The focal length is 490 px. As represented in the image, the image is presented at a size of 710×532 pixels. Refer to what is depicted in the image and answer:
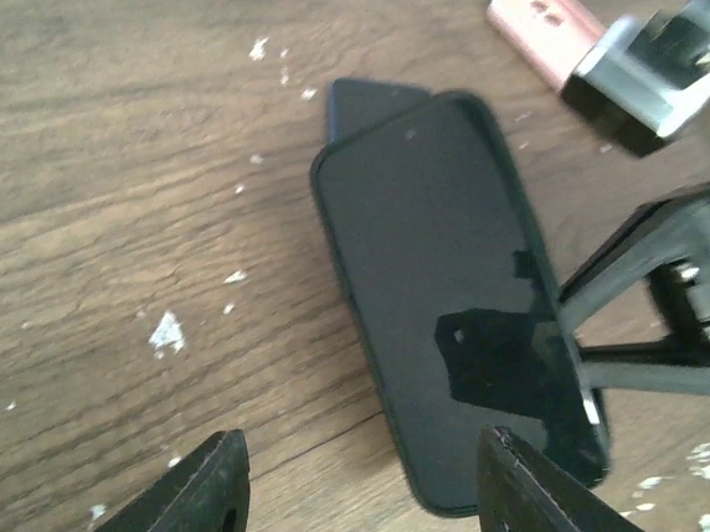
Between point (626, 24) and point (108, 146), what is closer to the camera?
point (626, 24)

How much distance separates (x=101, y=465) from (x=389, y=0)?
359 millimetres

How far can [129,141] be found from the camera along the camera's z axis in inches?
10.56

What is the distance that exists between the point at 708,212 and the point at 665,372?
53mm

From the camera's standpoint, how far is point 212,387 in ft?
0.73

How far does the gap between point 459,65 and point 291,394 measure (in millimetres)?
269

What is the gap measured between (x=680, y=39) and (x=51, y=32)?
31.8 centimetres

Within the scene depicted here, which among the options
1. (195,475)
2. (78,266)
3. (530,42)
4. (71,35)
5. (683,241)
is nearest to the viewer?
(195,475)

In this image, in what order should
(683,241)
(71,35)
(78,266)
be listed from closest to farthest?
(683,241), (78,266), (71,35)

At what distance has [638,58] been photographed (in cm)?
15.4

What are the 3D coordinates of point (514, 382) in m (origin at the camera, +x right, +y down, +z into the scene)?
(0.057, 0.042, 0.172)

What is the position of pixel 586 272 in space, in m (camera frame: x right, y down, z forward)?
(0.084, 0.002, 0.176)

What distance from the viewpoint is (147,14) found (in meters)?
0.31

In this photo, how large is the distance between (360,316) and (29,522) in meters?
0.15

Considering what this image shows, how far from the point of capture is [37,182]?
0.806ft

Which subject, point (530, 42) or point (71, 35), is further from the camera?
point (530, 42)

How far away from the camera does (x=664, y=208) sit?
16.3 centimetres

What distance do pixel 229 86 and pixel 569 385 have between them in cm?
25.3

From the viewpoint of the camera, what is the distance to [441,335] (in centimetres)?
17.9

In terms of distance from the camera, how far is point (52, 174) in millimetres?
250

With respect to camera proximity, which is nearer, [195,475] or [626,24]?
[195,475]

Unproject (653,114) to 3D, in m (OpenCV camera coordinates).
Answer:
(0.098, -0.050, 0.159)

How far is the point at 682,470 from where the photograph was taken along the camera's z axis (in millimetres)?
259
